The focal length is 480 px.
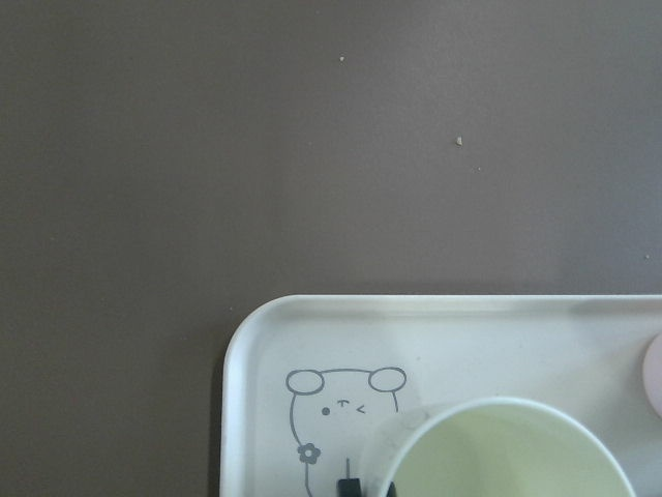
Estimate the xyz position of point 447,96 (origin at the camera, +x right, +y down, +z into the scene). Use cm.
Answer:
(6.6, -8.8, 27.5)

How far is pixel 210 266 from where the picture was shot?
0.24 metres

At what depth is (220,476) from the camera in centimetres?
21.8

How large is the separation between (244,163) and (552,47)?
20.0 centimetres

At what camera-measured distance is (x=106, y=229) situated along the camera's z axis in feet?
0.77

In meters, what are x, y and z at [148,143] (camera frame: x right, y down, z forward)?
(-0.093, -0.055, 0.244)

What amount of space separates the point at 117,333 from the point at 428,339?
15.3cm

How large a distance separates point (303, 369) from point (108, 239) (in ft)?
0.37

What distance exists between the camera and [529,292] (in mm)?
263

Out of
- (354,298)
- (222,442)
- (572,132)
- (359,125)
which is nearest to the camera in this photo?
(222,442)

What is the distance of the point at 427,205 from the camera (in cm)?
26.2

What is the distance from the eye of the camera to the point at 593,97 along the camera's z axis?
0.951ft

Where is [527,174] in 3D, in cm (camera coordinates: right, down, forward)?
(11.2, -4.4, 27.5)

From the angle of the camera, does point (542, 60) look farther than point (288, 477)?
Yes

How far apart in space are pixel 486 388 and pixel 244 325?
5.06 inches

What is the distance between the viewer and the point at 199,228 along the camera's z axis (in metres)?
0.24

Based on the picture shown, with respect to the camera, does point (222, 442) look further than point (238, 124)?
No

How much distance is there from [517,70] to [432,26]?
0.06 metres

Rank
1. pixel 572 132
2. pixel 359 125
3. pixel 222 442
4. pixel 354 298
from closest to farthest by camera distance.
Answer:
1. pixel 222 442
2. pixel 354 298
3. pixel 359 125
4. pixel 572 132

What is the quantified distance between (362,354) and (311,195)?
0.09m

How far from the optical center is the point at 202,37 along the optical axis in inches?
10.15

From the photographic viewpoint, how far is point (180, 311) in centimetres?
23.3

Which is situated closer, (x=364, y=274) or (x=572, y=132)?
(x=364, y=274)
